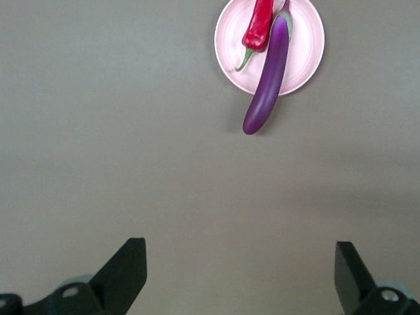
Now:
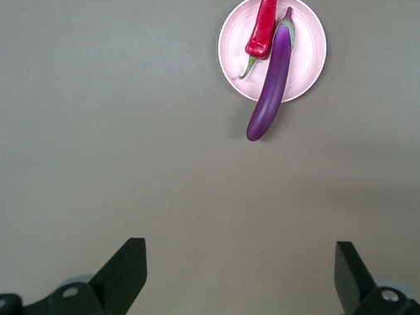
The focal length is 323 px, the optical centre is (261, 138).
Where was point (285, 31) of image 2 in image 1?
[283, 23]
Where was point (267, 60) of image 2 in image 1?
[264, 52]
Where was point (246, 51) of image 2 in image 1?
[243, 43]
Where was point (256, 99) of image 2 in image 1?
[252, 92]
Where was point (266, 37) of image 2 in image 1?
[263, 29]
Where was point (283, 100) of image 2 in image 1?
[280, 94]
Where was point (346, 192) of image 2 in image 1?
[343, 188]
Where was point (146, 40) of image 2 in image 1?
[140, 31]
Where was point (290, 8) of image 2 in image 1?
[287, 0]
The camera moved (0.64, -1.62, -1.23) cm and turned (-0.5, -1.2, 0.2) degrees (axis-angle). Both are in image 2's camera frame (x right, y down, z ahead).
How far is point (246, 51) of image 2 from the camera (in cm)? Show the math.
Same point in image 1: (243, 43)
Lens distortion: small
Without the rotation = (243, 43) rotated by (0.5, 1.2, -0.2) degrees = (249, 40)
Shift in y = 40 - 51 = -11 px
Pixels from centre = 40 - 138 = -98 px
Depth = (focal length * move down - pixels from centre * move ahead) / shift = (323 * (-1.62) - (-98) * (-1.23)) / (-11) = (-523.26 - 120.54) / (-11) = -643.8 / (-11) = 58.5 cm
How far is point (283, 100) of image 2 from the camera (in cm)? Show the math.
Same point in image 1: (280, 94)
Lens distortion: small
Without the rotation = (280, 94) rotated by (0.5, 1.2, -0.2) degrees = (287, 91)
Shift in y = 91 - 100 = -9 px, too small to triangulate
Depth by eye ≈ 61.0 cm
